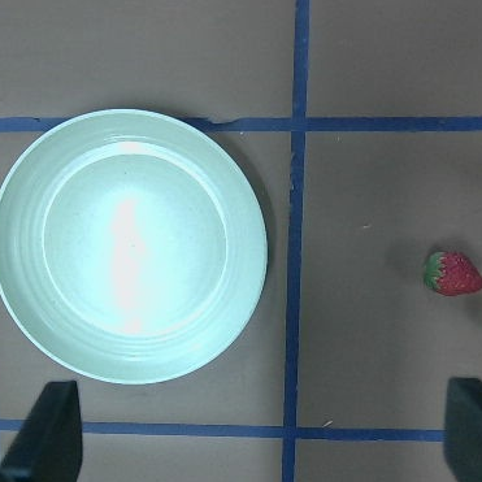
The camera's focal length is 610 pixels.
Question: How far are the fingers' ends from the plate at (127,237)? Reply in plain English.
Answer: Measured from the fingertips, the plate is 29.7 cm away.

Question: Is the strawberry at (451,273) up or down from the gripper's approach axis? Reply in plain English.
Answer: To aim directly at the strawberry at (451,273), the end effector must shift, in its own frame, down.

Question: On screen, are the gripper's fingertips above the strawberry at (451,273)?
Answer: No.

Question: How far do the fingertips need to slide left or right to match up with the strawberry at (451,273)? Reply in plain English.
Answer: The left/right displacement of the strawberry at (451,273) relative to the tool tip is 14.1 cm right.

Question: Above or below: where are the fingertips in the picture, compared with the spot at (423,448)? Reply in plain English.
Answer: In the picture, the fingertips are above the spot at (423,448).

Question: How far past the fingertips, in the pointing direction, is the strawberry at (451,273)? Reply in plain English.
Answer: Ignoring sideways offset, the strawberry at (451,273) is ahead of the fingertips along the gripper's axis by 25.7 cm.

